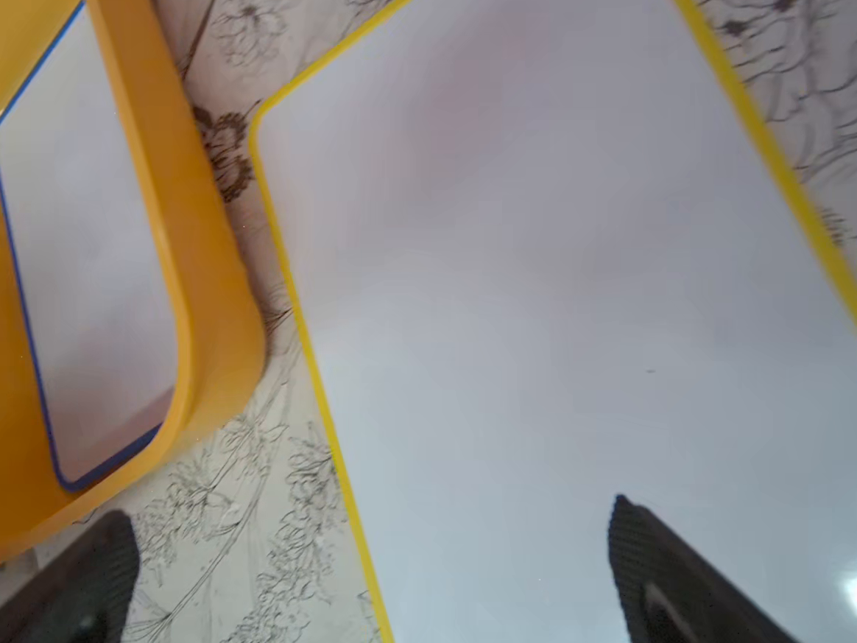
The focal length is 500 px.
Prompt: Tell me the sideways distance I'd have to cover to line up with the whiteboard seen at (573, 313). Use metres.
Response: right by 0.080 metres

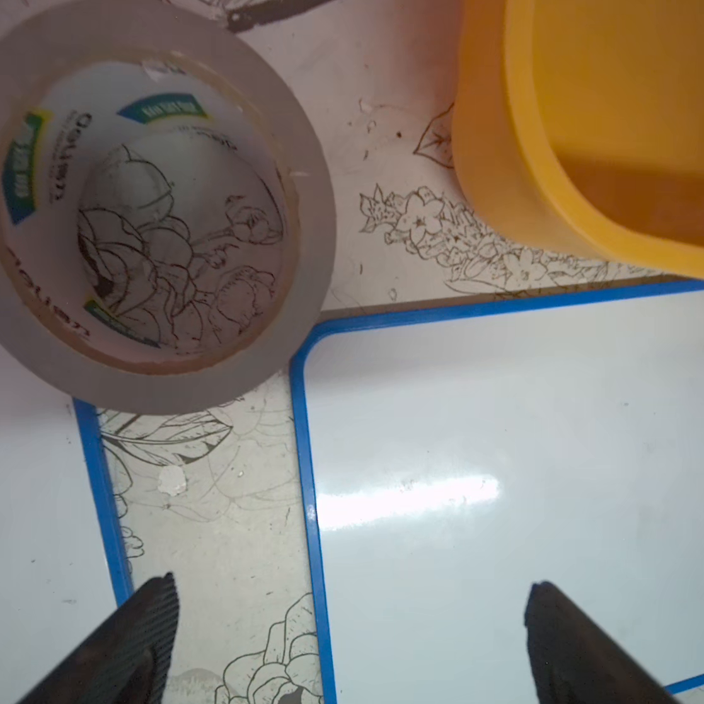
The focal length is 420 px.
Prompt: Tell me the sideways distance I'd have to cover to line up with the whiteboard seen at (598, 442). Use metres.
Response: right by 0.122 metres

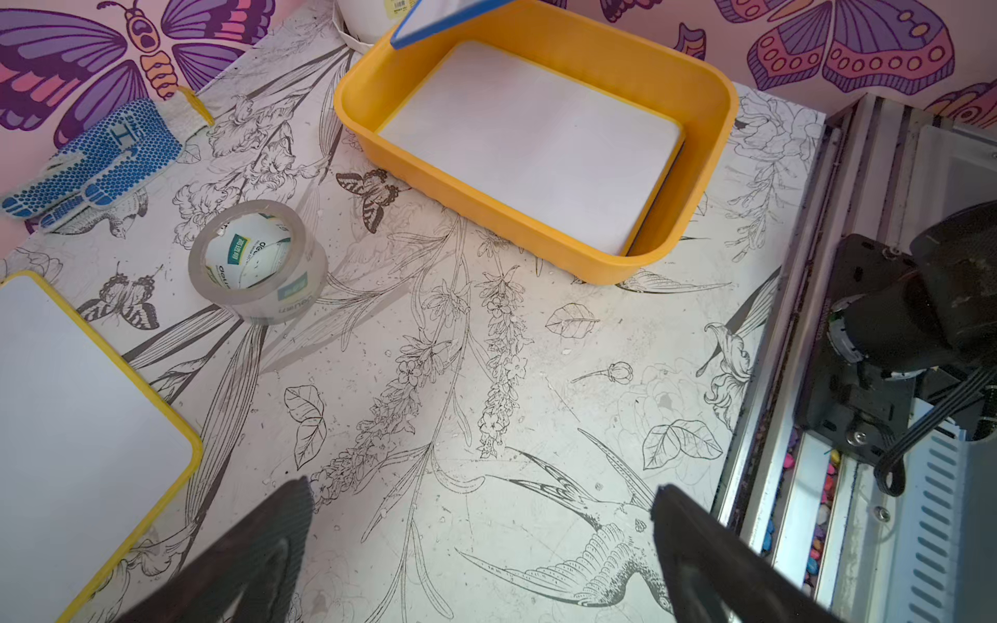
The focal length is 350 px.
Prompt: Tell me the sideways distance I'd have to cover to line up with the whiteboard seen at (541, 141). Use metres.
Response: right by 0.066 metres

